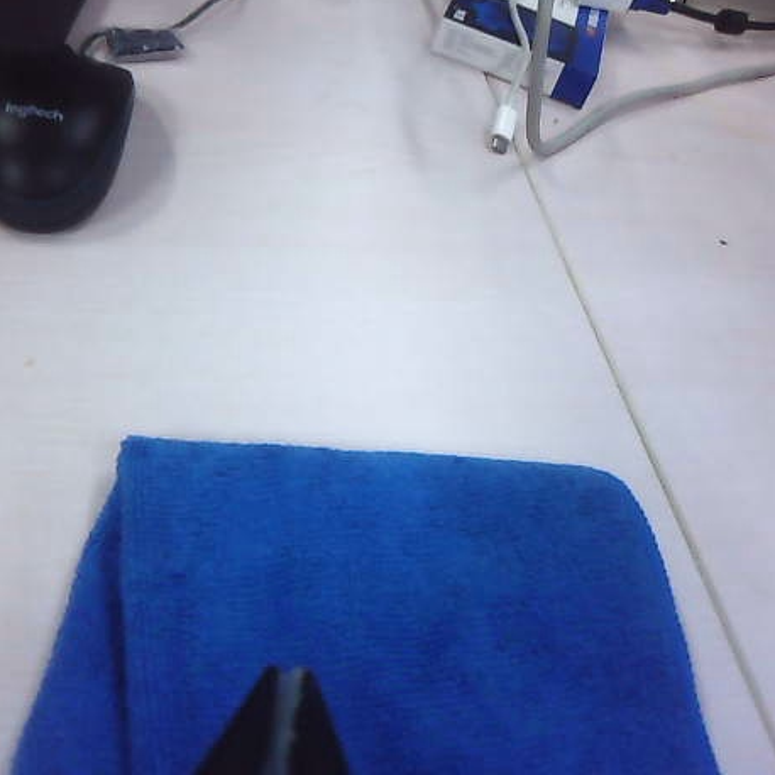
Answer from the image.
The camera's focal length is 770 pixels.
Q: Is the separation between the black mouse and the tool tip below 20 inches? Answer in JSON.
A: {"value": true}
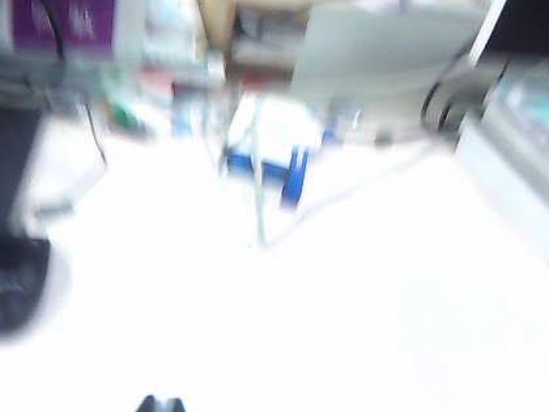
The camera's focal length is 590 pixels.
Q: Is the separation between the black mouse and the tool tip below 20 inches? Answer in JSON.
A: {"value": true}
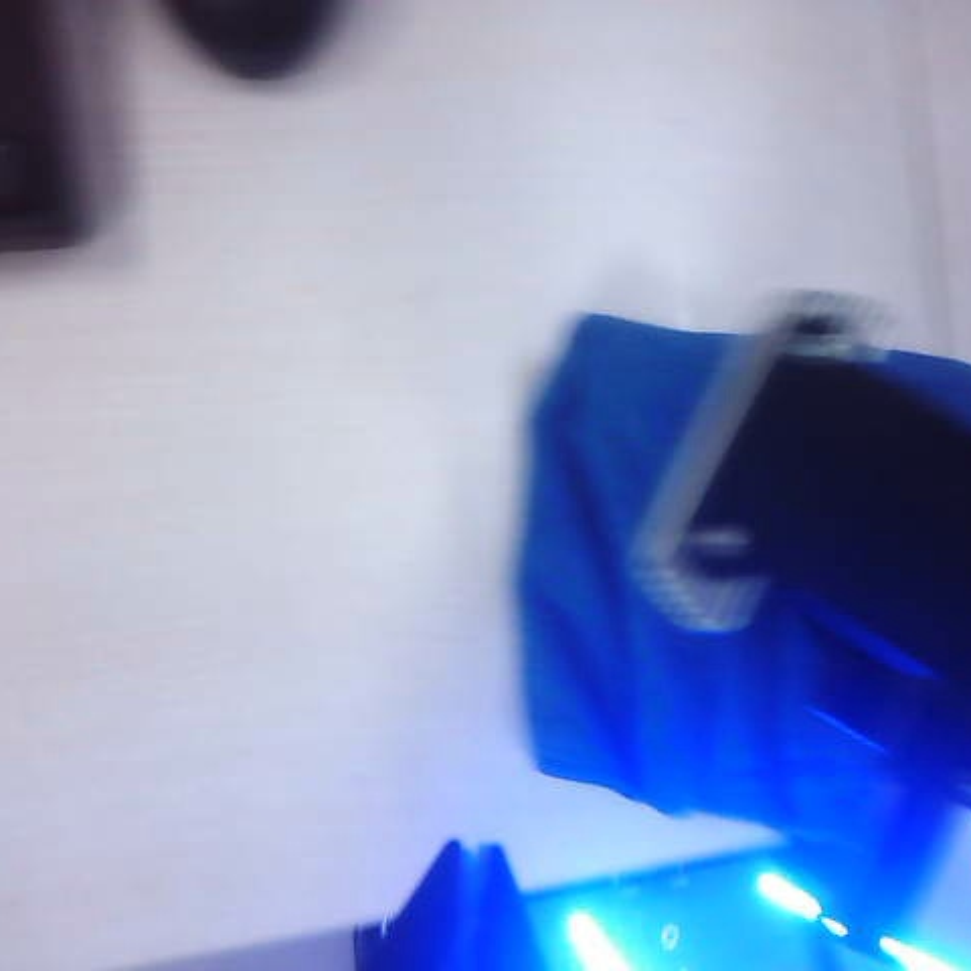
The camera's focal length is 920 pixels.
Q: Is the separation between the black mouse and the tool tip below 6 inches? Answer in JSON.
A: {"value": false}
